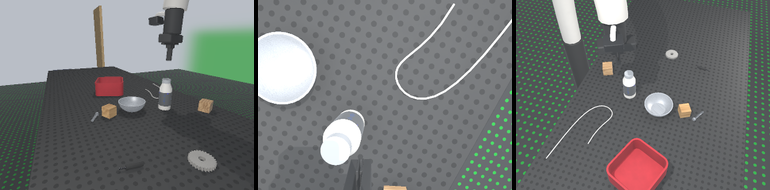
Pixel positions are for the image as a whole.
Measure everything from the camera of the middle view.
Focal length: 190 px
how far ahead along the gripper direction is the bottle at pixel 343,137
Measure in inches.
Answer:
2.5 inches
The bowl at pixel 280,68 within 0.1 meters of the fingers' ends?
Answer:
no
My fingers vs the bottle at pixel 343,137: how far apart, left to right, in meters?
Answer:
0.023 meters left
